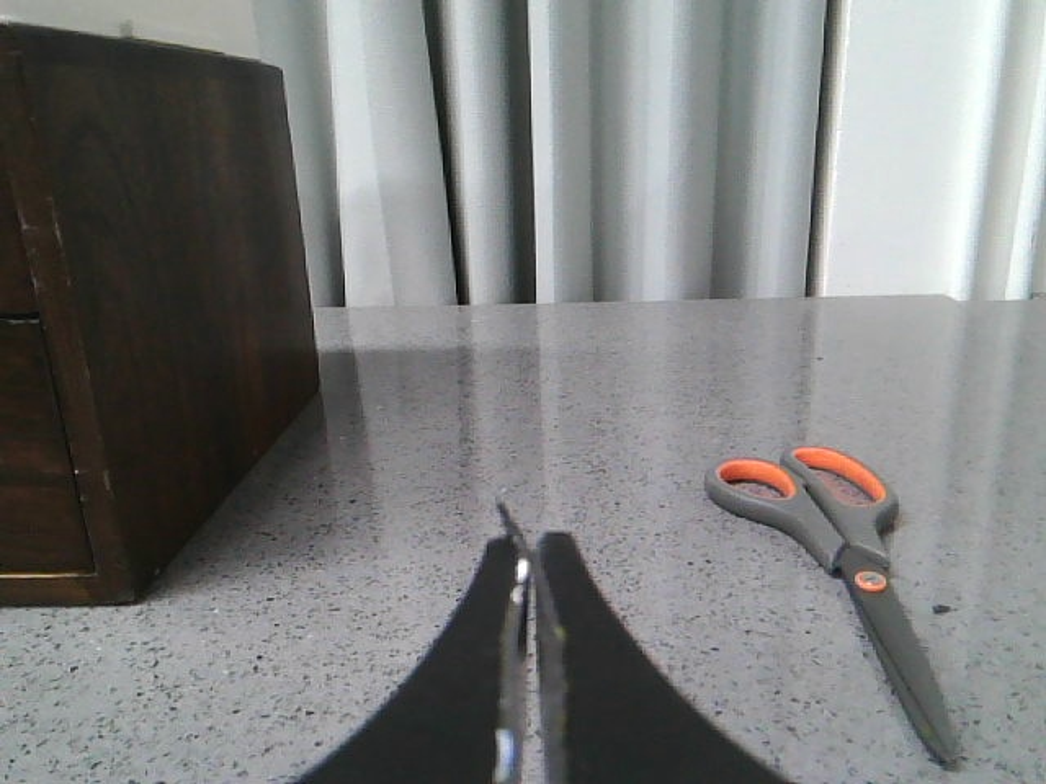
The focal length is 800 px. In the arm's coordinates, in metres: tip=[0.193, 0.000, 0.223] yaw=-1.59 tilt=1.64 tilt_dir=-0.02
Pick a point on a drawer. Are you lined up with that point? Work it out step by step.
Drawer: at (41, 523)
Going straight down, the gripper lands: below the image
Error right in the image: about -0.182 m
Error up in the image: about 0.170 m
Image right, in the arm's axes = (cos(yaw), sin(yaw)) = (cos(-1.59), sin(-1.59)) = (-0.019, -1.000)
Image up, in the arm's axes = (-sin(yaw), cos(yaw)) = (1.000, -0.019)
Move = error right * image right + error up * image up = -0.182 * (-0.019, -1.000) + 0.170 * (1.000, -0.019) = (0.173, 0.179) m
New position = tip + move = (0.193, 0.000) + (0.173, 0.179) = (0.366, 0.179) m
Length of the move = sqrt(0.173^2 + 0.179^2) = 0.249 m
Lined up (within 0.02 m)? 0.249 >= 0.02, so no
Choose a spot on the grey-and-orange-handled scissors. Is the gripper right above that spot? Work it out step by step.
Grey-and-orange-handled scissors: at (814, 505)
Going straight down, the gripper lands: below the image
Error right in the image: about 0.119 m
Error up in the image: about 0.209 m
Image right, in the arm's axes = (cos(yaw), sin(yaw)) = (cos(-1.59), sin(-1.59)) = (-0.019, -1.000)
Image up, in the arm's axes = (-sin(yaw), cos(yaw)) = (1.000, -0.019)
Move = error right * image right + error up * image up = 0.119 * (-0.019, -1.000) + 0.209 * (1.000, -0.019) = (0.207, -0.123) m
New position = tip + move = (0.193, 0.000) + (0.207, -0.123) = (0.400, -0.123) m
Length of the move = sqrt(0.207^2 + (-0.123)^2) = 0.241 m
Lined up (within 0.02 m)? 0.241 >= 0.02, so no
